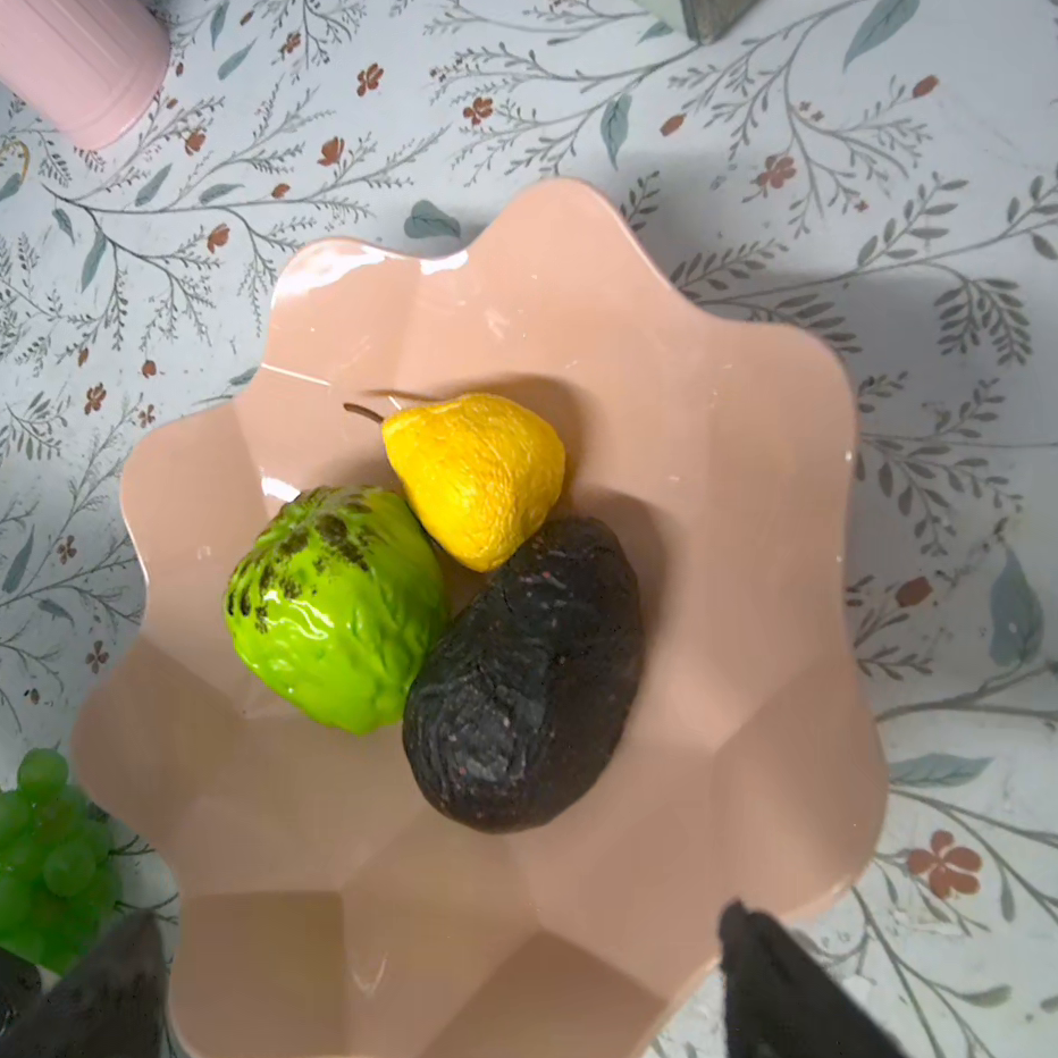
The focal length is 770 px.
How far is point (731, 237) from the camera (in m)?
0.275
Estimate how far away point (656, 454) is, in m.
0.242
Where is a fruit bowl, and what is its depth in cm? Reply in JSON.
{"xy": [756, 562], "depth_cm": 20.7}
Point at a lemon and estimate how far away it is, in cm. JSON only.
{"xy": [478, 477], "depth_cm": 22.7}
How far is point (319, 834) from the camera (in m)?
0.256
